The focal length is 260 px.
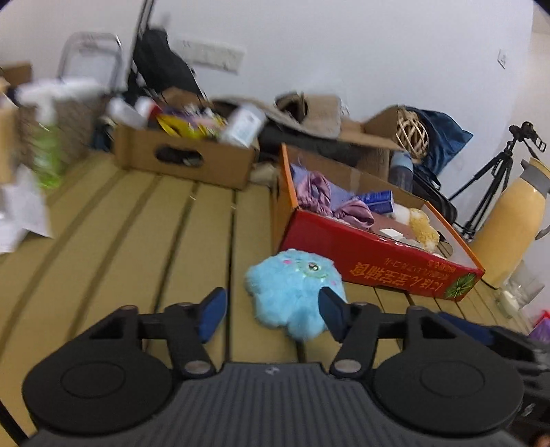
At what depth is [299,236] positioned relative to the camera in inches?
9.63

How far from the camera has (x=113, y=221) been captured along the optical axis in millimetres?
241

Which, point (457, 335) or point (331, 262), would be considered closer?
point (457, 335)

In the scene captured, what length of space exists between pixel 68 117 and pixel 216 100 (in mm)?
382

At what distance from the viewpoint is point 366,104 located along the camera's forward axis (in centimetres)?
86.5

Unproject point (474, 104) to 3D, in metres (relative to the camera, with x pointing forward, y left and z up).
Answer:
(0.847, -0.981, 0.607)

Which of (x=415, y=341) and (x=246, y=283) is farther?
(x=246, y=283)

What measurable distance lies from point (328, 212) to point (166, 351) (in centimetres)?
25.2

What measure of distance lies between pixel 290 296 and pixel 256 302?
0.094 feet

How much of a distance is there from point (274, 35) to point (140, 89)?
0.492m

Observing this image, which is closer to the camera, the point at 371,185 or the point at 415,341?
the point at 415,341

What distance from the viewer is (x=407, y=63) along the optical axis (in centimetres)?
76.2

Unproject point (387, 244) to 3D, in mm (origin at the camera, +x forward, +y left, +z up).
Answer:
(249, -119, -16)

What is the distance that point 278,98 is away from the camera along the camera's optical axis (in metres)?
0.794

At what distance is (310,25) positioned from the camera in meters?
0.686

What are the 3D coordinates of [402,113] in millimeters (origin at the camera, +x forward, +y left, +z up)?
(791, -476, 426)

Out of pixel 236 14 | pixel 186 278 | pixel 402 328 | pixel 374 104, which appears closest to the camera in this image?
pixel 402 328

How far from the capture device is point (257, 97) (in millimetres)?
836

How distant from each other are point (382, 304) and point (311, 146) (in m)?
0.307

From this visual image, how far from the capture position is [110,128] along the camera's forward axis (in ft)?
1.299

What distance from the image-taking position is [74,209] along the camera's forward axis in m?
0.230

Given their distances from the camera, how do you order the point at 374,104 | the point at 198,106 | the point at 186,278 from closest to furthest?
the point at 186,278 < the point at 198,106 < the point at 374,104

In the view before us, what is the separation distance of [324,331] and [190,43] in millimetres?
942
